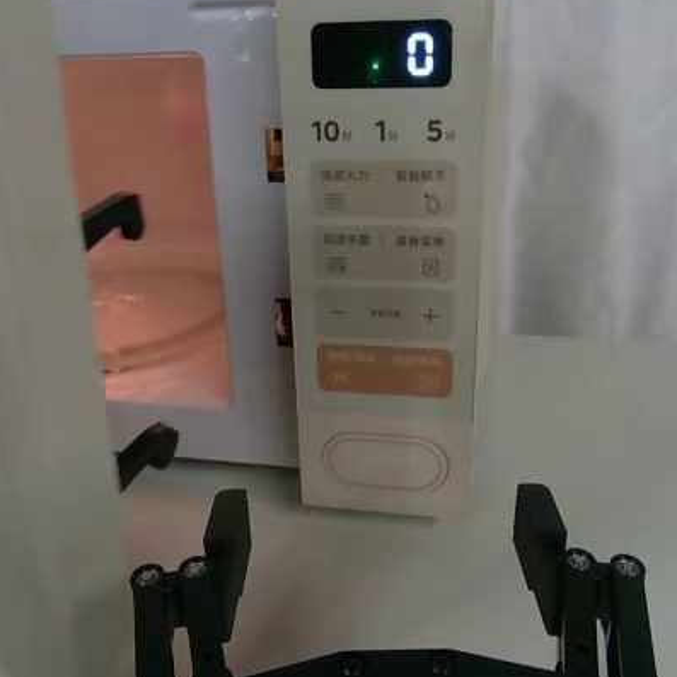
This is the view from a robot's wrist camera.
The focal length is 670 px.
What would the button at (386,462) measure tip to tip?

~5.7 cm

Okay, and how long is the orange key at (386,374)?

~5.8 cm

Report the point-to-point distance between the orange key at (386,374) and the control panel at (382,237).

~6.1 cm

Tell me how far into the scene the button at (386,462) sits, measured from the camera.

~30.7 cm

